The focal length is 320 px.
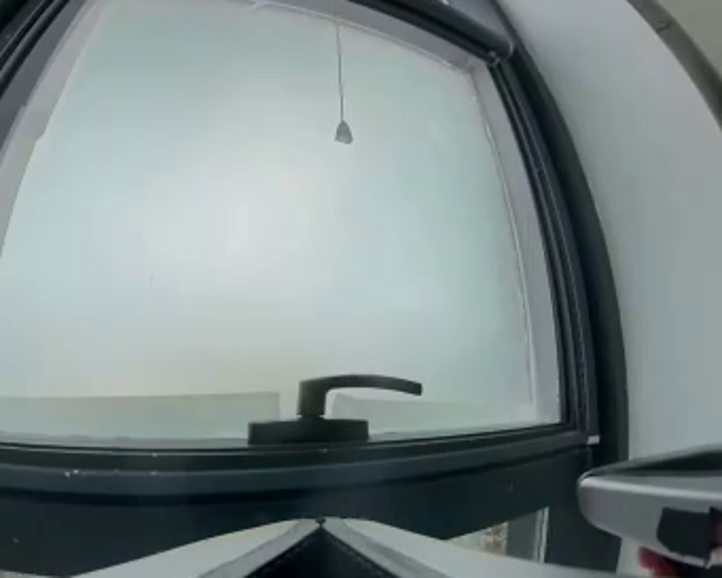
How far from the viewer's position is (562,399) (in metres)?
0.440

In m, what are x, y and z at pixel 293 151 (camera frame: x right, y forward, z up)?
(-0.081, 0.405, 0.177)

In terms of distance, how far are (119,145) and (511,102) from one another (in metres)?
0.679

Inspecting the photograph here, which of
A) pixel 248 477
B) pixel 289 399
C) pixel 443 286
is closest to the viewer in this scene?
pixel 248 477

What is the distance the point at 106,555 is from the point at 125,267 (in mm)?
262

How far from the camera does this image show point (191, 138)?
352 mm

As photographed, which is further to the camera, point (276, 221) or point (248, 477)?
point (276, 221)

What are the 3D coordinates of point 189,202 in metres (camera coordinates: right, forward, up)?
(-0.180, 0.323, 0.101)

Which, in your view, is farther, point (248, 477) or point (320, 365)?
point (320, 365)

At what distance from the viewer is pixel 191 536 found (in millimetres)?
176

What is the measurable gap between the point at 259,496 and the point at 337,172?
382mm

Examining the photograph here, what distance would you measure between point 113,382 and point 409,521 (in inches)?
12.31

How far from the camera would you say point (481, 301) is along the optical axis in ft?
1.493

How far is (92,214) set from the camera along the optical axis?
0.274m

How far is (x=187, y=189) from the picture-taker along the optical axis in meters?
0.327

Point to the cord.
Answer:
(339, 66)

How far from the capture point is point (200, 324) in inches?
11.14

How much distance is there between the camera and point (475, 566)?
0.199 ft
